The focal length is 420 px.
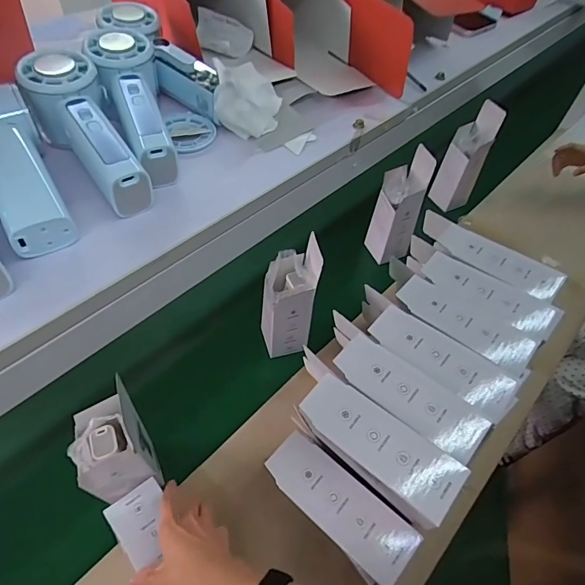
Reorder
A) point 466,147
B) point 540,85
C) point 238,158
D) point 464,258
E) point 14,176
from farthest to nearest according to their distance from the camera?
point 540,85, point 466,147, point 464,258, point 238,158, point 14,176

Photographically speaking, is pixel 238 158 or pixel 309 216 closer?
pixel 238 158

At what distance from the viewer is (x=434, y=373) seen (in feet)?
1.76

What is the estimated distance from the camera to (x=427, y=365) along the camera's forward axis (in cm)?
54.5

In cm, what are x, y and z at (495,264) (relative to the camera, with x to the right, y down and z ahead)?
(32.2, -4.4, 66.7)

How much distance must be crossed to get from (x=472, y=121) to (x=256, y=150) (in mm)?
764

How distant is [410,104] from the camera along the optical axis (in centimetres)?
46.0

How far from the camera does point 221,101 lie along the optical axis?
375 mm

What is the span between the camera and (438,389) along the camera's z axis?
0.52 m

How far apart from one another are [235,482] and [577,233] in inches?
38.95

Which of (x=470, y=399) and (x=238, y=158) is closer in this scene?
(x=238, y=158)

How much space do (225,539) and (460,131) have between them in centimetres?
92.7

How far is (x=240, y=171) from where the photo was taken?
37.3 cm

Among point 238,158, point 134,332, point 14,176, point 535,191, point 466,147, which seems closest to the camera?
point 14,176

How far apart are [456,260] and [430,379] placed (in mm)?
231

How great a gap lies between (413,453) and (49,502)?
766 millimetres

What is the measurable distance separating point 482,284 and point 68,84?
577 mm

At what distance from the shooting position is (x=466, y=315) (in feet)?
1.97

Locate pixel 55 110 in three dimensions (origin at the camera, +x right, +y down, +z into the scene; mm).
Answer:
(-184, -142, 327)

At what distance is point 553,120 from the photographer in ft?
4.20

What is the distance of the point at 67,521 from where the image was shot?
855mm

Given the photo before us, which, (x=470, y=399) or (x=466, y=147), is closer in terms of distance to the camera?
(x=470, y=399)

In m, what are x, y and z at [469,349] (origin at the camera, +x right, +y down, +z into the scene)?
(0.237, 0.076, 0.563)
